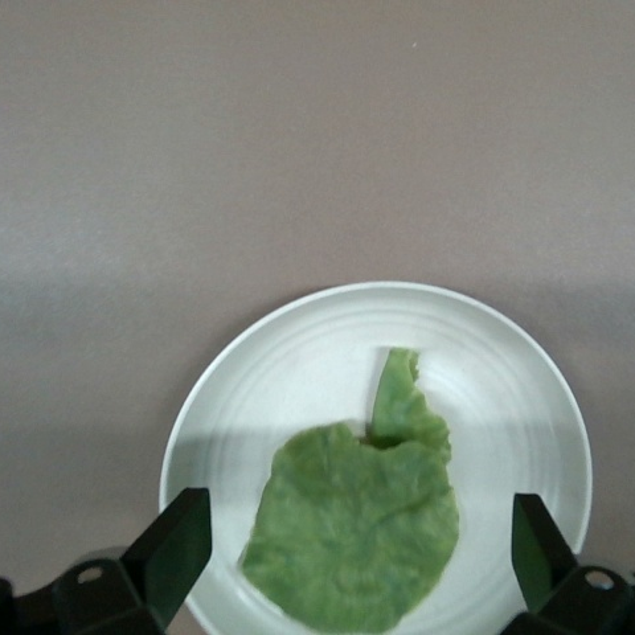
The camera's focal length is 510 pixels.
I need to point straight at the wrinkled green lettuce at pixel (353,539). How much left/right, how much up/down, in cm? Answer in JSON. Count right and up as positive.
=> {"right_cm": -0.9, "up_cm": -4.7}
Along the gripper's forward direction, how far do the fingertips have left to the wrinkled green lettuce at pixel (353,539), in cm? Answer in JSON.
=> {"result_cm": 7.5}
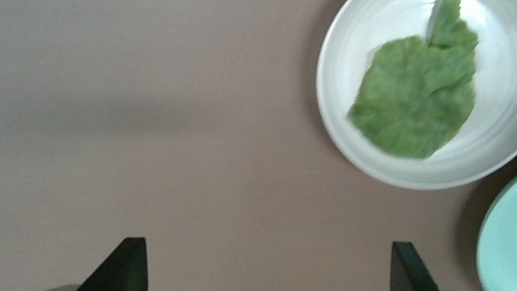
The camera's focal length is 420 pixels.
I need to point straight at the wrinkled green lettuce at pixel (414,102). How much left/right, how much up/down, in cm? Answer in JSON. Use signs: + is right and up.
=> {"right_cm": 11.0, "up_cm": 4.8}
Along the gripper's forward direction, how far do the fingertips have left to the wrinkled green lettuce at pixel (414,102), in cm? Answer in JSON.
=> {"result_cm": 18.8}
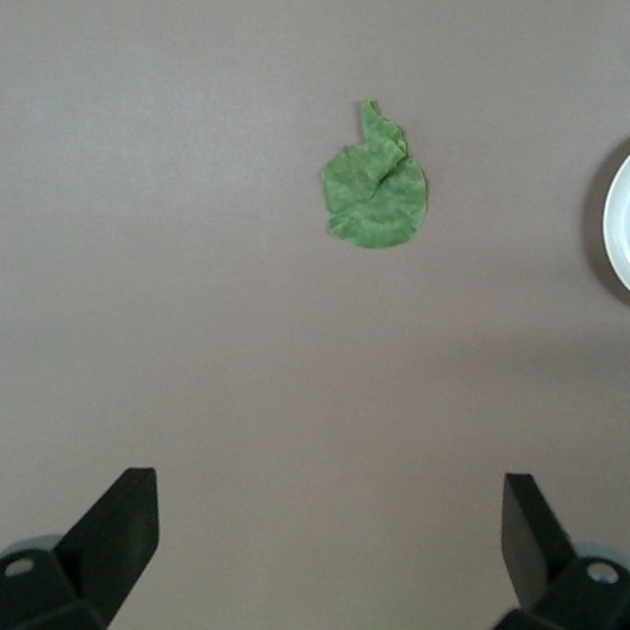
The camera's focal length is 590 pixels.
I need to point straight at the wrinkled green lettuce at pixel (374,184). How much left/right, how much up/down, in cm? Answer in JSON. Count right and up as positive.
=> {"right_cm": 1.6, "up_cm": 12.1}
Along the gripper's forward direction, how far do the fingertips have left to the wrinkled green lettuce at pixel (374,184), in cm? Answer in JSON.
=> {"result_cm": 43.1}
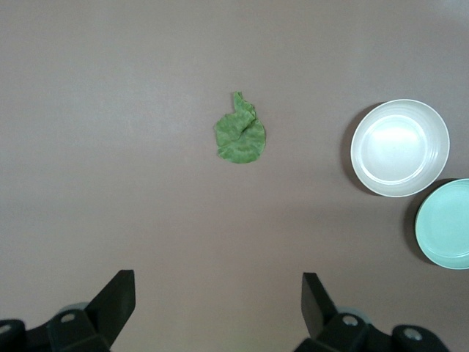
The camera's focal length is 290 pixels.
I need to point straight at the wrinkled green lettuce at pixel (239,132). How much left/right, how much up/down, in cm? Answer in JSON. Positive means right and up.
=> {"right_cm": 1.6, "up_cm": 12.1}
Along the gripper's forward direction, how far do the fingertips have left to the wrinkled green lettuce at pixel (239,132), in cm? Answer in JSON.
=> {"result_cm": 43.1}
